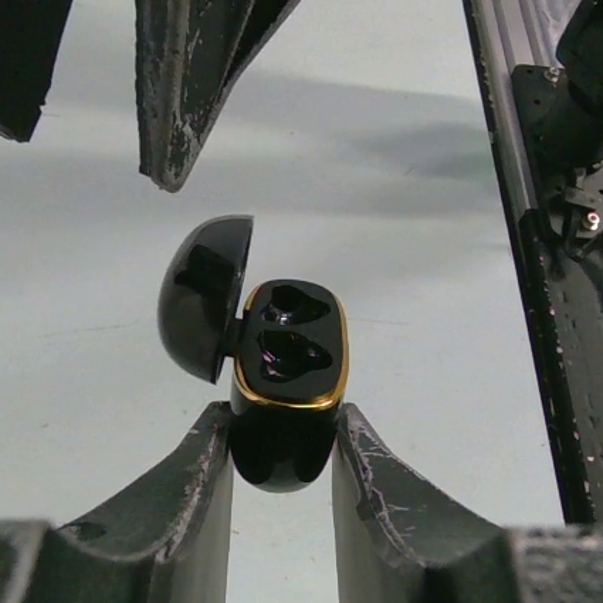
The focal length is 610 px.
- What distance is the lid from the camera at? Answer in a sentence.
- I'd say 0.118 metres.
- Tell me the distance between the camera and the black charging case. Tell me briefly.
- Approximately 0.120 metres.
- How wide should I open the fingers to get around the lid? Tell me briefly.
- Roughly 0.015 metres.
